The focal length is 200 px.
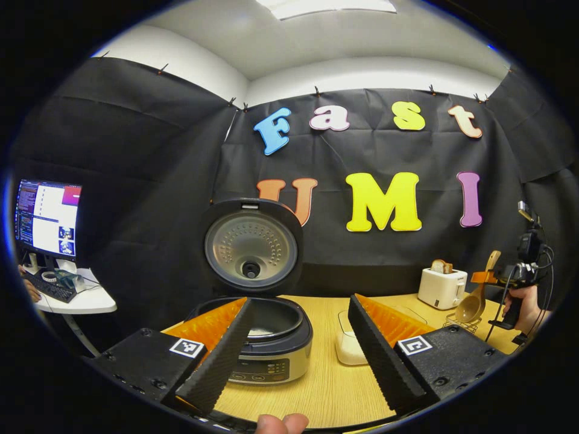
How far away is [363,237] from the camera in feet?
2.444

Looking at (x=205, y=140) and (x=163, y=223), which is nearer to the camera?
(x=163, y=223)

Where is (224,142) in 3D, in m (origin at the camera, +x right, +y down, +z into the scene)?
(-0.424, -0.536, 1.091)

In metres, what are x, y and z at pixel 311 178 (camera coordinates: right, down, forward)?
(0.103, -0.206, 0.884)

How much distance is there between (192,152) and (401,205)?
1.078 metres

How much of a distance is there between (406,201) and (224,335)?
80.7cm

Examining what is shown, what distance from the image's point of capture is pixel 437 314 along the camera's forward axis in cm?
40.5

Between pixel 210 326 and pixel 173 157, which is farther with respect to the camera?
pixel 173 157

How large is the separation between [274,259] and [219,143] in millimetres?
1001

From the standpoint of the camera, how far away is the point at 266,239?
1.208 ft

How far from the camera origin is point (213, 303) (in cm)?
31.8

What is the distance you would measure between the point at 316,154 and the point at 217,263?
29.84 inches

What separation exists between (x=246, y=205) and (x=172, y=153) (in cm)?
79.3

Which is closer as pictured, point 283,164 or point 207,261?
point 207,261

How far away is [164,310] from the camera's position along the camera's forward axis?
0.693 m

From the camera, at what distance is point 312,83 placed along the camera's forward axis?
133.6cm

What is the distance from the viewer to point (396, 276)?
680mm

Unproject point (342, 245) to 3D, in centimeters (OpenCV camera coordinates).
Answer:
(22.2, 13.4, 77.0)

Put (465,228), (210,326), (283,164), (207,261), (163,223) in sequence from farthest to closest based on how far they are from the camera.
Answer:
(283,164) > (163,223) > (465,228) > (207,261) > (210,326)

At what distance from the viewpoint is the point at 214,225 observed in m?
0.339

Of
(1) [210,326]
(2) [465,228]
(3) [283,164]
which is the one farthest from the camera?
(3) [283,164]

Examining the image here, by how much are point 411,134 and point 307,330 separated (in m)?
0.963

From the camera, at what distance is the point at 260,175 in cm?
99.3
